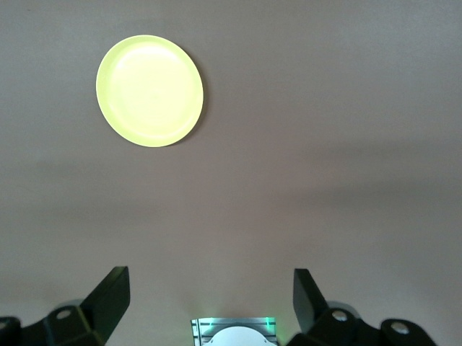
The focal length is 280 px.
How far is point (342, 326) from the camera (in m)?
0.098
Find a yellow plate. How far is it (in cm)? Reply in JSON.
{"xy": [149, 91], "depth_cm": 49.0}
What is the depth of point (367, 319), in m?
0.627
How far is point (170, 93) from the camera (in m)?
0.490
